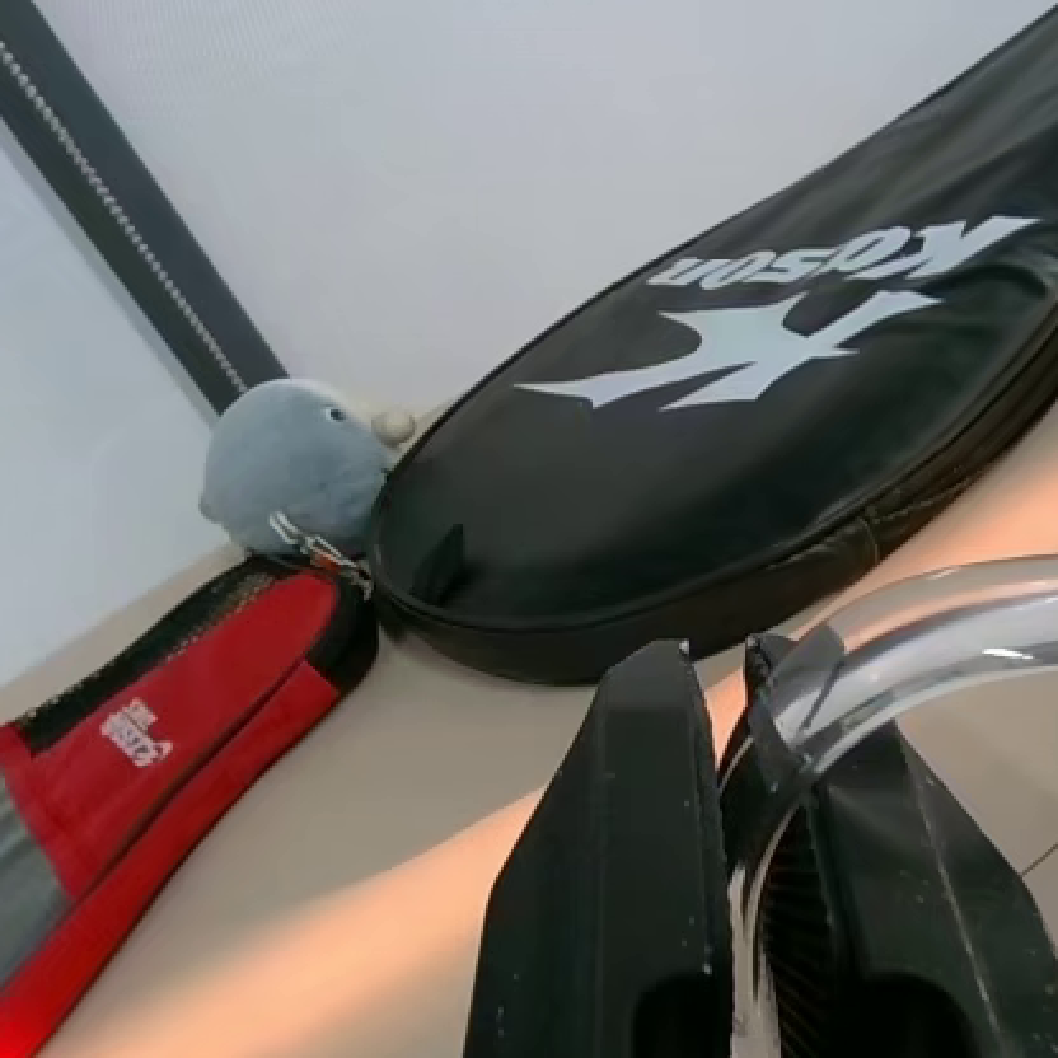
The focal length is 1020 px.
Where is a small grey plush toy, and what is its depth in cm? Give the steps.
Location: (293, 466)
Edges: (276, 559), (328, 388)
Size in the image = √((328 − 276)² + (559 − 388)²) = 179 px
True size ≈ 6.6 cm
Distance = focal length × true size ÷ size in the image = 1020 × 6.6 ÷ 179 = 37.6 cm
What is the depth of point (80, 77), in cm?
57.4
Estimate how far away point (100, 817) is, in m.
0.292
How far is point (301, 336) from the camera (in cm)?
65.5
